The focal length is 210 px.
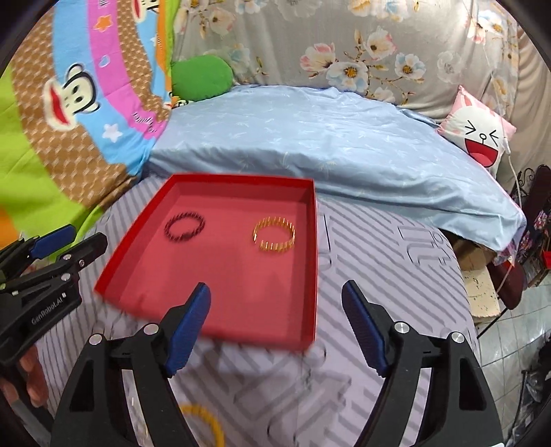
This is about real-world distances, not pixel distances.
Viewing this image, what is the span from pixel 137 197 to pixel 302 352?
0.408 meters

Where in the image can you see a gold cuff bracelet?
(274,235)

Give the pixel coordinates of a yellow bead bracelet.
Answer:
[207, 418]

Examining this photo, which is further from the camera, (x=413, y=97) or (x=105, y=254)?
(x=413, y=97)

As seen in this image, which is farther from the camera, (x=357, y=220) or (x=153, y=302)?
(x=357, y=220)

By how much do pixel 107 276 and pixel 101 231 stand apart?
0.551 feet

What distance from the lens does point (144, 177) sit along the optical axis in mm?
497

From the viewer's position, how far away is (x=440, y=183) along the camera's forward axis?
38.8 centimetres

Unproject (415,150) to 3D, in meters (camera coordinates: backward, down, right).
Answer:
(-0.506, -0.243, 0.415)

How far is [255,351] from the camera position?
188 millimetres

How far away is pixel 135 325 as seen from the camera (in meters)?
0.195

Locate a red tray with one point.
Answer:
[312,275]

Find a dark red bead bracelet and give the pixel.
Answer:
[184,227]

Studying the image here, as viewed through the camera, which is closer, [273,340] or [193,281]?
[273,340]

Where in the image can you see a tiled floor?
(510, 361)

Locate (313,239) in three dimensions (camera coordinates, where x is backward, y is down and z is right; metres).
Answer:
(-0.241, 0.009, 0.042)

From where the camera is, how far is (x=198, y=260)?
0.267m

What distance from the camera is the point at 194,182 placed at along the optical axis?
34.1cm

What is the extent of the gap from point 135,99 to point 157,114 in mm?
101

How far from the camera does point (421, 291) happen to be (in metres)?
0.231

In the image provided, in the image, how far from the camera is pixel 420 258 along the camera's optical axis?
0.890 ft

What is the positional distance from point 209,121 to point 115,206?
0.379 m
